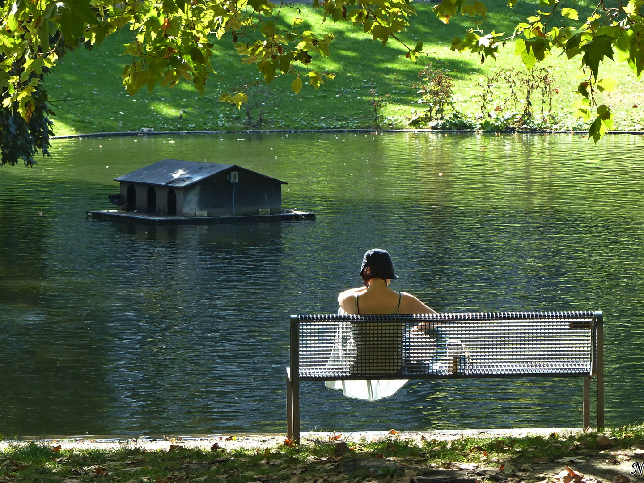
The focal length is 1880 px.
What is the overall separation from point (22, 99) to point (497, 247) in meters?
23.6

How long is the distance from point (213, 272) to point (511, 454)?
22.7m

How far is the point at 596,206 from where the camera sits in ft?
178

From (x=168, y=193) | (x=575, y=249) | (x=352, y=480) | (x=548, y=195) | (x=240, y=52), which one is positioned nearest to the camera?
(x=352, y=480)

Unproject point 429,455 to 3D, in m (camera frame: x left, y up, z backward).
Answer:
(-0.76, -1.51, -13.25)

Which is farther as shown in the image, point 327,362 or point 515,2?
point 515,2

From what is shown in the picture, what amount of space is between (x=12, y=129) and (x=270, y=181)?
716cm

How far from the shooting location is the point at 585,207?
5420cm

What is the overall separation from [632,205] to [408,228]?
35.3ft

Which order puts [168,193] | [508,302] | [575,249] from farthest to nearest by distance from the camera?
[168,193] → [575,249] → [508,302]

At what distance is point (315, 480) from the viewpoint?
11969 millimetres

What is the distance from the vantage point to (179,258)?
3848 cm

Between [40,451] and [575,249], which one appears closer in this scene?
[40,451]

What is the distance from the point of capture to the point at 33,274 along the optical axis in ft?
115

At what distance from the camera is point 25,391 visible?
833 inches

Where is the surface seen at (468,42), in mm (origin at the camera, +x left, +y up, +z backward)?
(-1338, 1820, -17212)

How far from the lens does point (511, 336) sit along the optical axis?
14.9 metres

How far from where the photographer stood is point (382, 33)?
18363mm

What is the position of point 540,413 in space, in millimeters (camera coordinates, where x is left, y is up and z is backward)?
(-2276, -1790, -19671)

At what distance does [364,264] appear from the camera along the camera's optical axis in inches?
616

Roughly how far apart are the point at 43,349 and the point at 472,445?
1188 cm

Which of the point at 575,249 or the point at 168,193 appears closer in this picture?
the point at 575,249

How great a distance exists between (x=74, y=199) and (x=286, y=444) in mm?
43929
